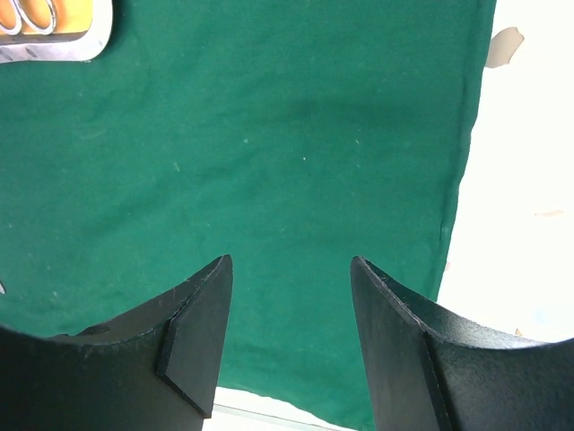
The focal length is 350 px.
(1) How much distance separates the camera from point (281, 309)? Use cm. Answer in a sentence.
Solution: Point (281, 309) sits 29.4 cm from the camera.
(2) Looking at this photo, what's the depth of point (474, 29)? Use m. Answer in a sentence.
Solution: Looking through the camera, point (474, 29) is about 0.159 m away.
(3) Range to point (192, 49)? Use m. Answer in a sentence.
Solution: The camera is separated from point (192, 49) by 0.202 m.
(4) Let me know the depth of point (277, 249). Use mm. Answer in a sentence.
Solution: From the viewpoint of this photo, point (277, 249) is 262 mm away.
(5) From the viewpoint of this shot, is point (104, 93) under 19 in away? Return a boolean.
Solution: true
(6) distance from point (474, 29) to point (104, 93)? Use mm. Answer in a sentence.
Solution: In the real scene, point (474, 29) and point (104, 93) are separated by 222 mm, point to point.
